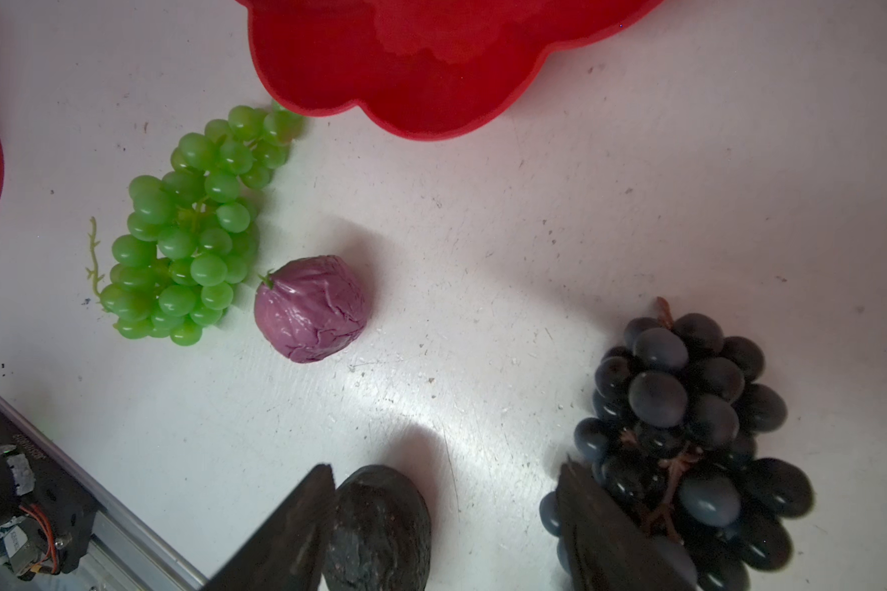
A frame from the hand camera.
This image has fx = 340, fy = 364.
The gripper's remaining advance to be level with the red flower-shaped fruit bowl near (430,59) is 176 mm.
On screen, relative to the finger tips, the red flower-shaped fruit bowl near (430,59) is higher.
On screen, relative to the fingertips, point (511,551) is lower.
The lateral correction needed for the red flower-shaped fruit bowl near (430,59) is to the left.
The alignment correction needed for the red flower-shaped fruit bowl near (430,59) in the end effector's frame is 15 mm left and 114 mm up.
